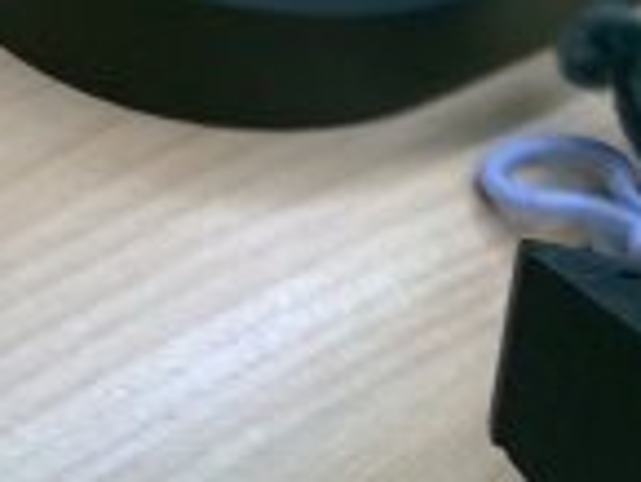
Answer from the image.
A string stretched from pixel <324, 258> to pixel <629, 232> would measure 0.052m.
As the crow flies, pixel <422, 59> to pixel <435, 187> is 0.026m.
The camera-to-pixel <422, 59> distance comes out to 0.206m.
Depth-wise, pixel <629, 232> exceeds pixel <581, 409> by 0.093m.
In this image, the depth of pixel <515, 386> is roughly 0.104m.
